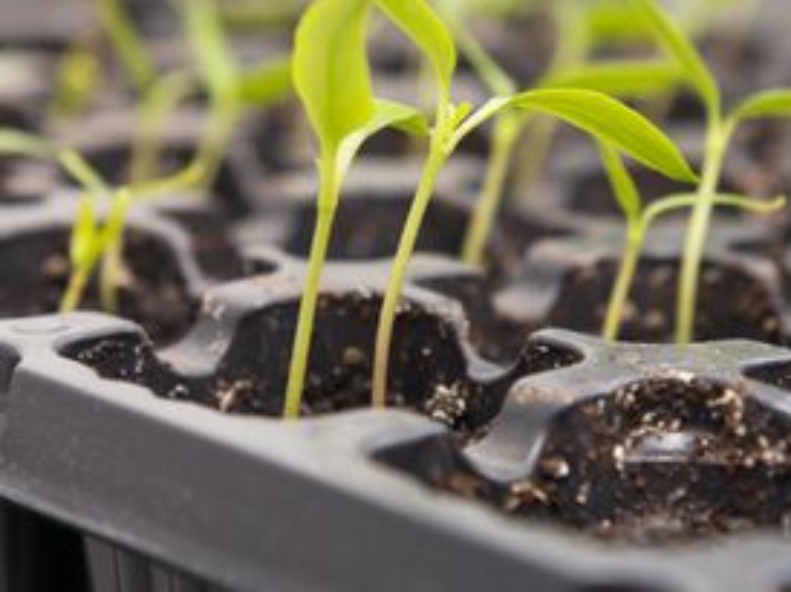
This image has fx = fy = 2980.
<question>Judging from the image, how far is point (x=763, y=304) from the sprout seen at (x=446, y=108) in cm? Leave out the unit.</question>
<answer>8.3</answer>
<question>Give me the depth of the sprout seen at (x=446, y=108). Report lengths in cm. Leave out the unit.</question>
<answer>29.1</answer>
<question>For this image, determine the depth of the plant stem seen at (x=402, y=264). Report lengths in cm. Leave out the unit.</question>
<answer>29.9</answer>
<question>Depth reading at the green stem seen at (x=313, y=287) in cm? Leave out the unit.</question>
<answer>30.2</answer>
<question>please estimate depth for point (x=763, y=304)
Report lengths in cm. Leave out the unit.</question>
<answer>36.0</answer>
